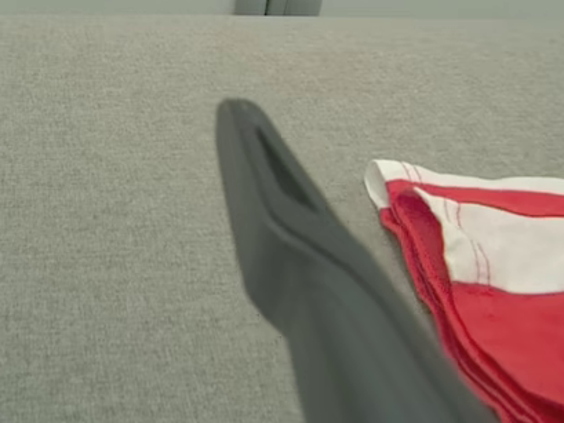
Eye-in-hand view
Judge whether point (304,232) lies more than 4cm away from the camera. True or false?

true

Determine whether point (233,368) is located at a distance greater than 10cm from the camera. True or false?

true

Where along the depth axis is point (10,64), counting from the camera? Give it in centimeters.

34.8

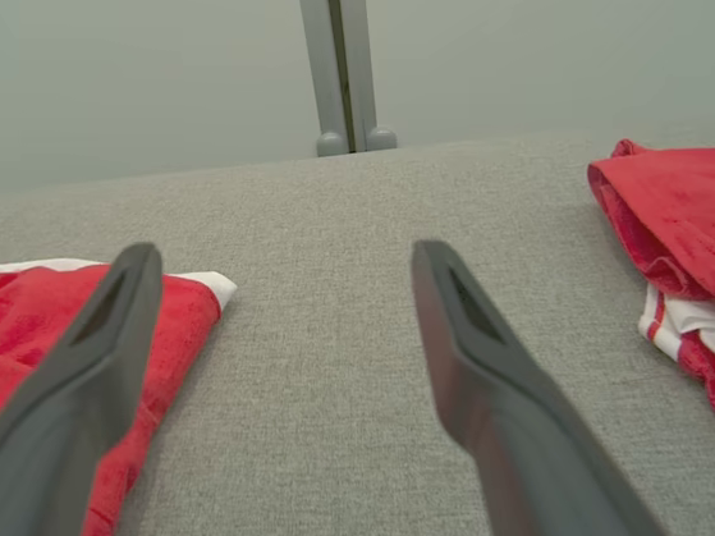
Judge whether point (72,31) lies more than 110cm away from the camera. True or false?

false

Determine whether point (215,347) is located at a distance greater than 60cm from the camera. True or false?

false

Where along the depth axis is point (329,530), counting from the camera? Give it in centimeters.

23.4

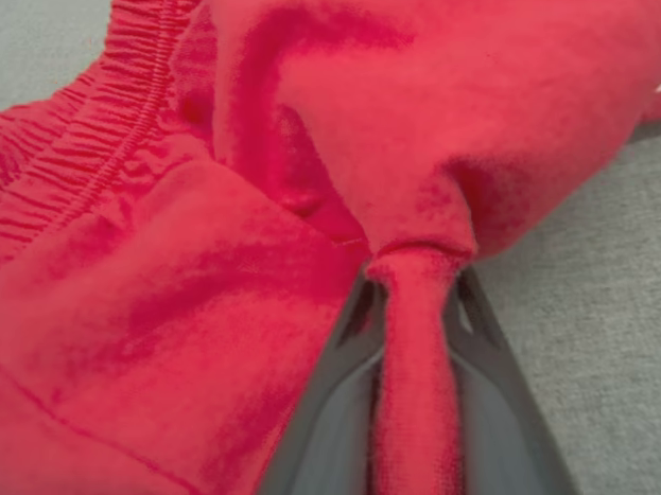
Judge whether point (20,218) lies more than 30cm away from the camera. True or false?

false

Determine whether point (0,13) is located at a distance greater than 40cm from the camera. True or false?

false

Where along the depth axis is point (640,478), counting from the camera? Give it in centimeters.

10.4

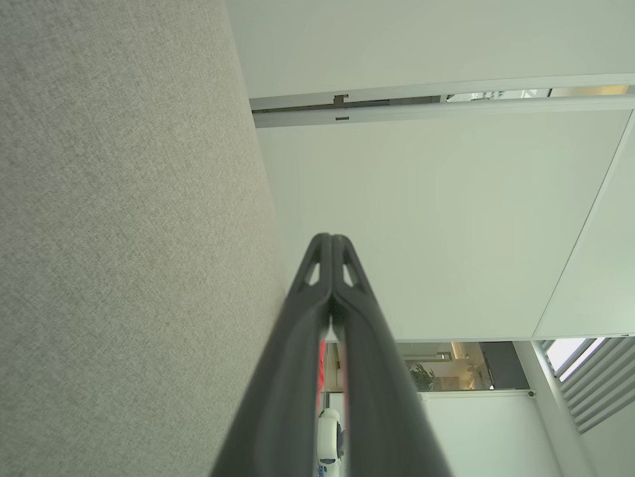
Judge whether point (178,112) lies more than 50cm away from the camera. True or false?

false

Determine whether point (141,409) is located at a distance greater than 40cm from the camera. True or false?

false

Where along the depth axis is point (185,100), counting from the camera? Give it in centimeters.

24.9

